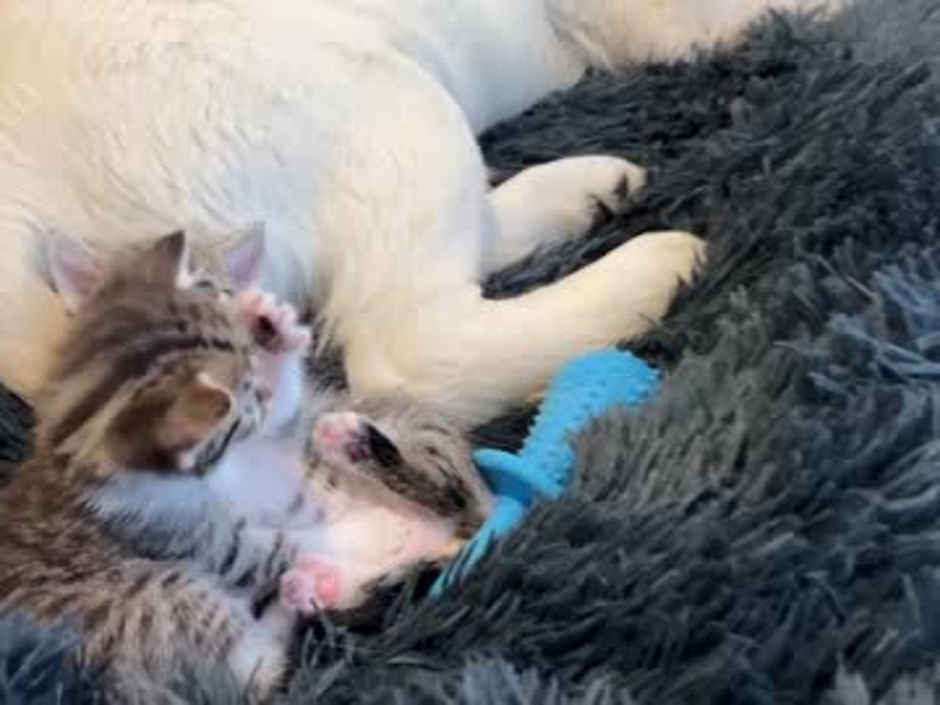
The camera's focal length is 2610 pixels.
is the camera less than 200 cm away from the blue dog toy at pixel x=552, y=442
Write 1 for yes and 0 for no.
1

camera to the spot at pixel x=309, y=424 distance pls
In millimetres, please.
approximately 992 mm

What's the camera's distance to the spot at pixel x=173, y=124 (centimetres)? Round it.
approximately 103 cm

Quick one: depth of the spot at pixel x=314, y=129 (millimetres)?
approximately 1050 mm

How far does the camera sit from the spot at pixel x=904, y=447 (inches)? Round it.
approximately 34 in

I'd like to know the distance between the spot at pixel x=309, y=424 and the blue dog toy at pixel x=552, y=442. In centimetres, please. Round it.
approximately 10 cm

